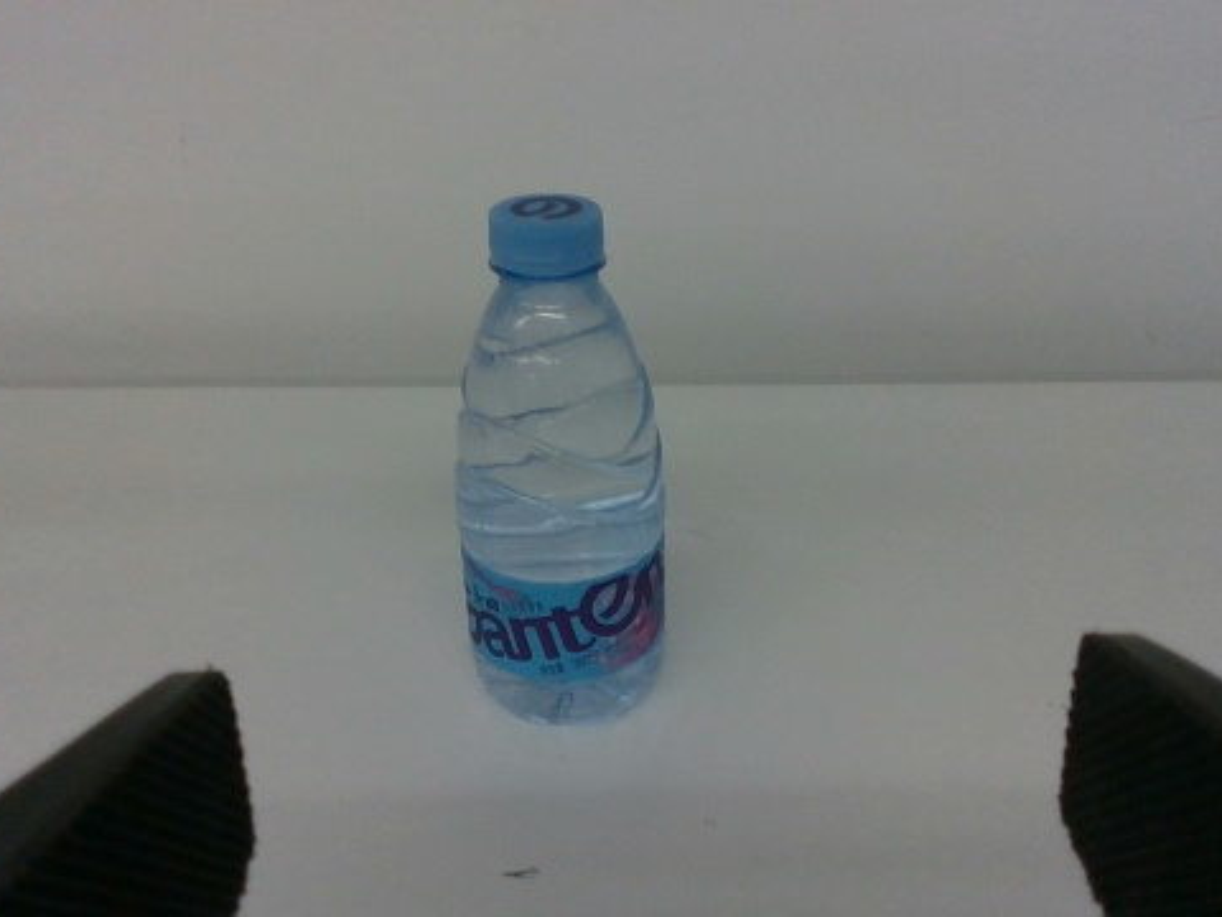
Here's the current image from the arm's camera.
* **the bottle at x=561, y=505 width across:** 0.058 meters
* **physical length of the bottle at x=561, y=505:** 0.161 meters
